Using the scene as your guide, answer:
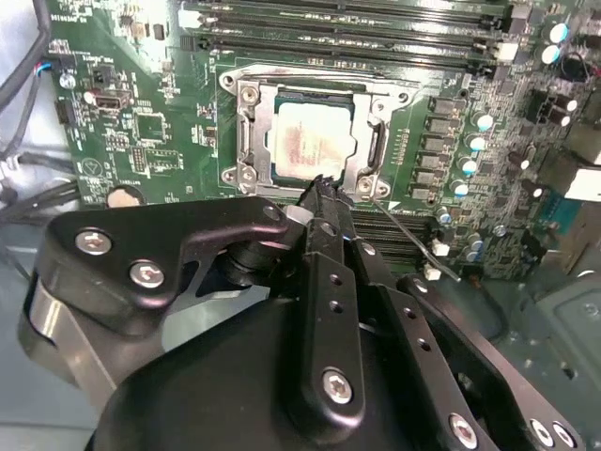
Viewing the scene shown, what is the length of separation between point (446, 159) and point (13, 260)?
0.28 meters

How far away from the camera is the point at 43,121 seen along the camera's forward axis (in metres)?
0.23

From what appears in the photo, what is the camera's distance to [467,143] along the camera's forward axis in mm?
207

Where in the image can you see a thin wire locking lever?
(411, 236)

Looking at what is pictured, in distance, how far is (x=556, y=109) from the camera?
19.7 cm

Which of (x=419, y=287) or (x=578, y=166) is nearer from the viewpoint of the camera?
(x=419, y=287)

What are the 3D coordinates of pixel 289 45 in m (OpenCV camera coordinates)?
(-0.005, -0.089, 0.186)

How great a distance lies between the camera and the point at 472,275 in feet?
0.86

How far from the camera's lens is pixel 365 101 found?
19.4 centimetres

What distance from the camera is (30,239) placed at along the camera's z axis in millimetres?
258

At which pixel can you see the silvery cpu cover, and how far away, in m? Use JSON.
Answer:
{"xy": [374, 141], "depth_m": 0.208}

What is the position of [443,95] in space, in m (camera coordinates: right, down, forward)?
(0.078, -0.069, 0.199)

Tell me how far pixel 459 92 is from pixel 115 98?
0.18 metres

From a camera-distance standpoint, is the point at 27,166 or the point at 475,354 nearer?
the point at 475,354

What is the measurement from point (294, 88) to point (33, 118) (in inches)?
6.46

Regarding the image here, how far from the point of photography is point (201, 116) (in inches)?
8.21

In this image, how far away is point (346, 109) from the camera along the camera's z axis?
196 mm

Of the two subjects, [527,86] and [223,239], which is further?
[527,86]

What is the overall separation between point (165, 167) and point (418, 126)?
5.90 inches
